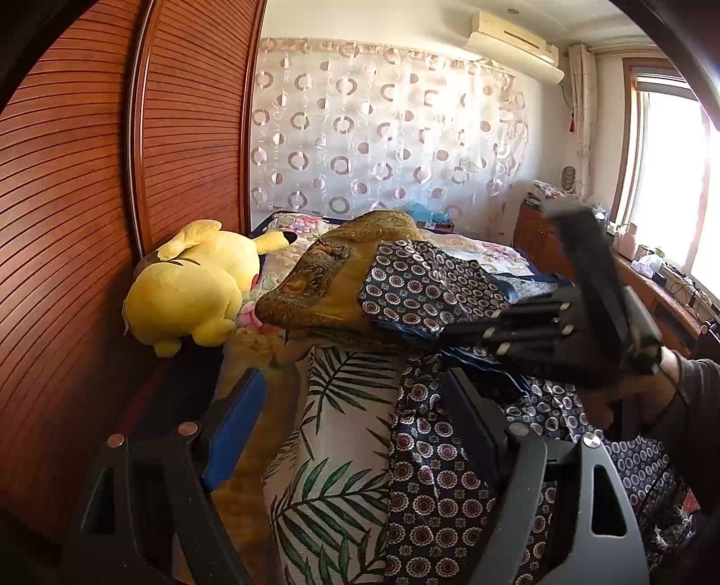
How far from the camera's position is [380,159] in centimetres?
182.1

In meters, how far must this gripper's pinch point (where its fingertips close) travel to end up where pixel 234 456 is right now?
0.069

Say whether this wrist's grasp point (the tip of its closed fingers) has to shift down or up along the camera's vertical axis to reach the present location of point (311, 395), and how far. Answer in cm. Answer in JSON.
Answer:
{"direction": "down", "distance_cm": 4.0}

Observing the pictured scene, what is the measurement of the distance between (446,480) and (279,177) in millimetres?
2110

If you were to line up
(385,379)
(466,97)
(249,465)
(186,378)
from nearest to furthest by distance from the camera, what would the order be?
1. (385,379)
2. (249,465)
3. (186,378)
4. (466,97)

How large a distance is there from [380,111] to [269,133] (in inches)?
31.97

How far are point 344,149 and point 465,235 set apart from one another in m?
1.152

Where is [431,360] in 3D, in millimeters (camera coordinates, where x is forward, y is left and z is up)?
(225, -66, -48)

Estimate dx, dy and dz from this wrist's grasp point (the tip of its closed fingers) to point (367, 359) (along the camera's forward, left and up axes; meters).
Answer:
(0.129, -0.014, -0.018)

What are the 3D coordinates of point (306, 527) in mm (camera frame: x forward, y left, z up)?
(126, 28, -135)

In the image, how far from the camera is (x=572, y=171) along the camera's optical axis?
157.2cm

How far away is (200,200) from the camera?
0.744 meters

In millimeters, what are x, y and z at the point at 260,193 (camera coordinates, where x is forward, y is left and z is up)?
(1937, 709, 843)

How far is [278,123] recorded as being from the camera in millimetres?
1650

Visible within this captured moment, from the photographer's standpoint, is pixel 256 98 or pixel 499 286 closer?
pixel 499 286

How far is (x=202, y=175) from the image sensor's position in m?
0.716

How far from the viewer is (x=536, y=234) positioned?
1782 mm

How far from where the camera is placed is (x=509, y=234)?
2.061 m

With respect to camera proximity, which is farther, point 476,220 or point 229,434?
point 476,220

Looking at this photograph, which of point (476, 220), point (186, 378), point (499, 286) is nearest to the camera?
point (499, 286)

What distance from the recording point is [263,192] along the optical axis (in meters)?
1.936

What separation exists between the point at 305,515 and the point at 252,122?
2.195 m

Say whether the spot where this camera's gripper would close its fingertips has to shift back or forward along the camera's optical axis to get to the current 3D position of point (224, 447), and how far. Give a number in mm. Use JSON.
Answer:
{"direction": "back", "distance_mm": 60}

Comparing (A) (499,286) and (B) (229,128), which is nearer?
(A) (499,286)

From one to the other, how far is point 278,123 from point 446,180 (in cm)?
131.8

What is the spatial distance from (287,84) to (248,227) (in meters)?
1.234

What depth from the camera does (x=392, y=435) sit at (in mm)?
183
